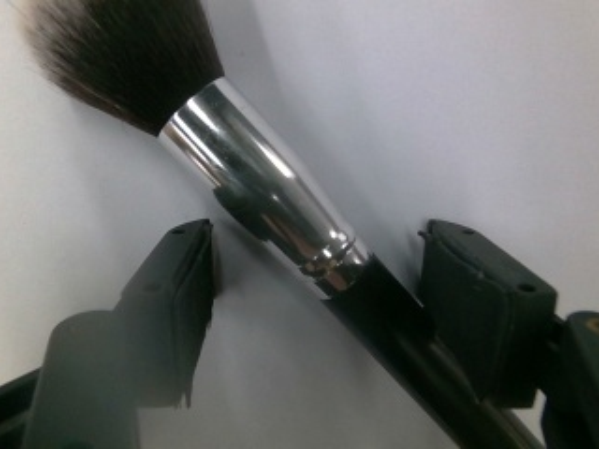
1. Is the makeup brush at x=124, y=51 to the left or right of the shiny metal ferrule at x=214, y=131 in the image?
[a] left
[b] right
[a] left
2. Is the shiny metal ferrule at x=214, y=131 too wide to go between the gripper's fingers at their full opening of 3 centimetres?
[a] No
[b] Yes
[a] No
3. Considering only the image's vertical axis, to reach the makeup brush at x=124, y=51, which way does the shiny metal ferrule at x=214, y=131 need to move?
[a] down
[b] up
[b] up
